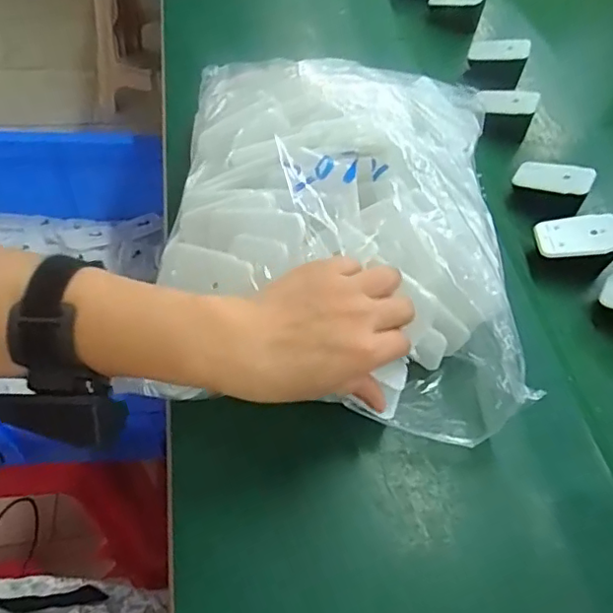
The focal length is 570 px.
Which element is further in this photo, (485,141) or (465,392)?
(485,141)

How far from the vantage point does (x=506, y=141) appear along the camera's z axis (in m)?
0.582

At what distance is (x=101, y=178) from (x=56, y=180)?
0.188ft

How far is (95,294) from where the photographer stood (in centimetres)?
30.5

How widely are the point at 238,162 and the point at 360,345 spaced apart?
0.572 feet

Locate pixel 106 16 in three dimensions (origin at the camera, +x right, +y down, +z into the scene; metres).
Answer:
(-0.535, -0.778, 1.519)

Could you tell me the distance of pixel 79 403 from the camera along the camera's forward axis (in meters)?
0.310

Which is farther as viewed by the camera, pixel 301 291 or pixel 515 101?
pixel 515 101

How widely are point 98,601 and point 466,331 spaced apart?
357 mm

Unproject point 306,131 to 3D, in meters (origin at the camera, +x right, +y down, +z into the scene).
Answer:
(0.000, -0.123, 0.400)

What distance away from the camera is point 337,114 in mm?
409

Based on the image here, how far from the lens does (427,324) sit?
1.296ft

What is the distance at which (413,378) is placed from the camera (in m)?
0.425

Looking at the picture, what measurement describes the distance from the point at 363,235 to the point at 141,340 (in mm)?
157

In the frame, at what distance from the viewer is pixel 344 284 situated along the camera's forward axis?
32.0 cm

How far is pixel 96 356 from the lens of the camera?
0.309m

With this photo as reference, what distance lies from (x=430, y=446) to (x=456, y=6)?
0.574 m

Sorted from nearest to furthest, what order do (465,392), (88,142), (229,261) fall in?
(229,261) → (465,392) → (88,142)

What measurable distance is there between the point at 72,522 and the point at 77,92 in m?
1.279

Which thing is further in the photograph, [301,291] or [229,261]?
[229,261]

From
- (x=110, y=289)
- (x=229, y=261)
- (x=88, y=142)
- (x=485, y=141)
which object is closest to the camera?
(x=110, y=289)

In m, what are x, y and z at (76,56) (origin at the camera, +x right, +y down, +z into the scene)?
(-0.786, -0.853, 1.937)

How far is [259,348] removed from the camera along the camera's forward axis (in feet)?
1.004
